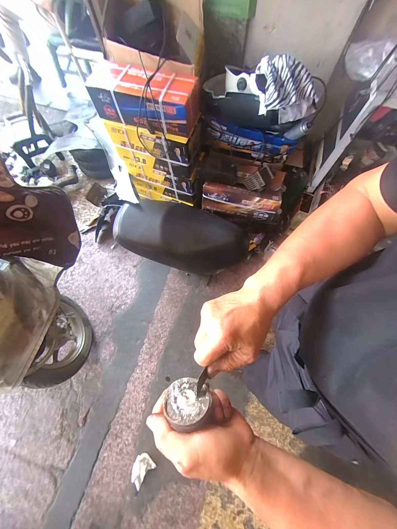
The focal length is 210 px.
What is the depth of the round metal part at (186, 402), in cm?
24.4
